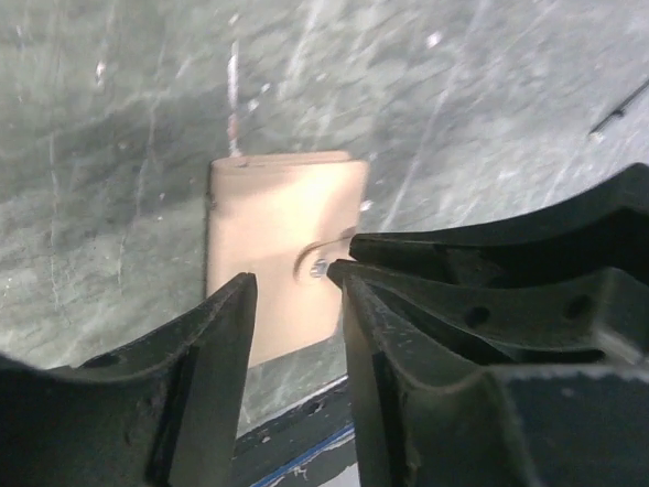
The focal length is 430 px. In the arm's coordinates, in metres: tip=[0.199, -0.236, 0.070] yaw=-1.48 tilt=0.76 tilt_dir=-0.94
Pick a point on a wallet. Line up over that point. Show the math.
Wallet: pixel (285, 210)
Spot straight below the gripper: (244, 229)
Offset right in the image: about 0.019 m
Offset up in the image: about 0.003 m
Image right, in the arm's axes = (cos(yaw), sin(yaw)) = (cos(-1.48), sin(-1.48)) = (0.091, -0.996)
Image up, in the arm's axes = (-sin(yaw), cos(yaw)) = (0.996, 0.091)
Move = offset right * image right + offset up * image up = 0.019 * (0.091, -0.996) + 0.003 * (0.996, 0.091) = (0.005, -0.019) m
Goal = tip + move = (0.199, -0.236) + (0.005, -0.019) = (0.204, -0.255) m
Distance to move = sqrt(0.005^2 + (-0.019)^2) = 0.01965 m
Lined up before moving (within 0.02 m)? 0.01965 < 0.02, so yes
